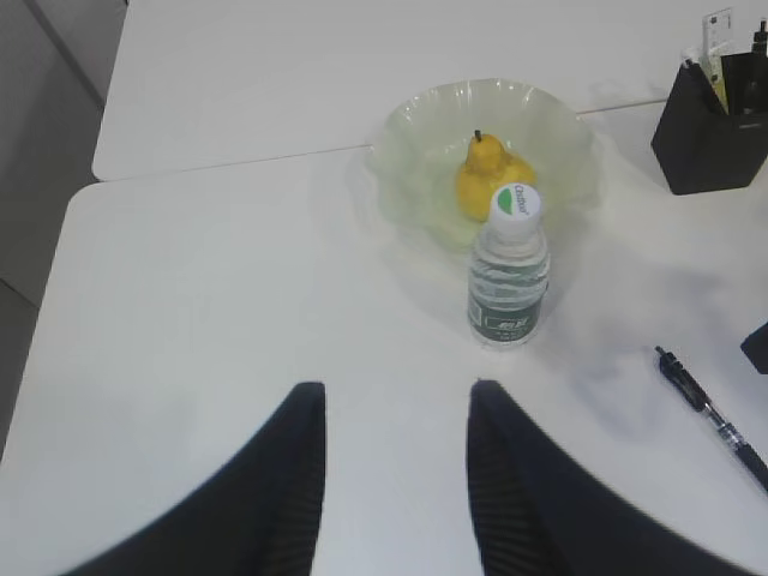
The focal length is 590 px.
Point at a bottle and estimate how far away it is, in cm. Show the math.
Position in the image: (510, 252)
Edges: (469, 264), (548, 267)
Size in pixels = √((548 − 469)² + (267 − 264)²) = 79 px
Real size ≈ 5.5 cm
Depth = focal length × real size / size in pixels = 590 × 5.5 / 79 = 41.1 cm
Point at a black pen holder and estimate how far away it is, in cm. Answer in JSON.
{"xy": [708, 149], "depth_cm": 52.0}
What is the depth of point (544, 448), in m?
0.091
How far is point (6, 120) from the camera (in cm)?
107.6
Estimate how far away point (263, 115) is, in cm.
70.3
